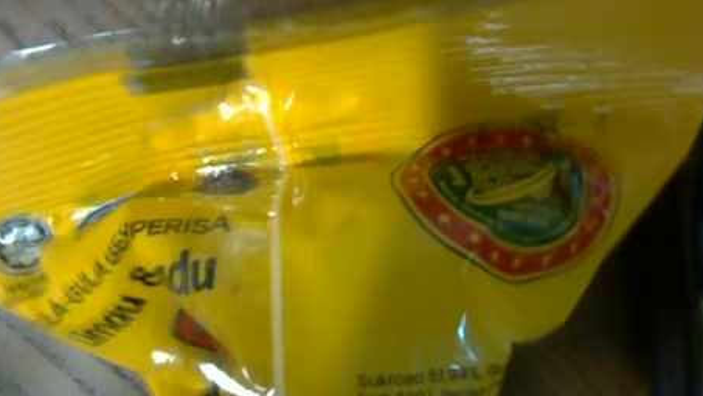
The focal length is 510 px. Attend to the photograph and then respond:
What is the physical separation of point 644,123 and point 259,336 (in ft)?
0.21

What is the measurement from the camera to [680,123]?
3.12 inches

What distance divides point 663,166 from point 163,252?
0.252 feet

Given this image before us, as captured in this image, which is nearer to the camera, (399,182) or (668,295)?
(399,182)

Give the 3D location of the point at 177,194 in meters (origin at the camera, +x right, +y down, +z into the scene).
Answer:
(-0.027, 0.000, 0.078)

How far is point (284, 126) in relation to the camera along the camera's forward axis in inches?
3.10

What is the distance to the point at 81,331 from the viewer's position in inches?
3.03

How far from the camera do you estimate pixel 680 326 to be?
95mm

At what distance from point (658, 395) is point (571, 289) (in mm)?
54

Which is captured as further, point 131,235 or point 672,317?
point 672,317

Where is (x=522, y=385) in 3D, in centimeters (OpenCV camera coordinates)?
(3.7, 4.1, 10.9)

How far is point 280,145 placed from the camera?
0.259 feet

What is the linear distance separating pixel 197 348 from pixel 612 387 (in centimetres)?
9.2

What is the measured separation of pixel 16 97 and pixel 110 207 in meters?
0.02

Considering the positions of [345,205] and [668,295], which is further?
[668,295]

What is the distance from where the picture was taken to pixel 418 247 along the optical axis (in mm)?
69

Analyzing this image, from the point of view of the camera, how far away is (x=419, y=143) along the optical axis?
76 mm

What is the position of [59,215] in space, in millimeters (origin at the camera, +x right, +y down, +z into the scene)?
(-48, 3, 79)

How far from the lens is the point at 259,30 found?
3.30 inches

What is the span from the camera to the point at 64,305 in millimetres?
76
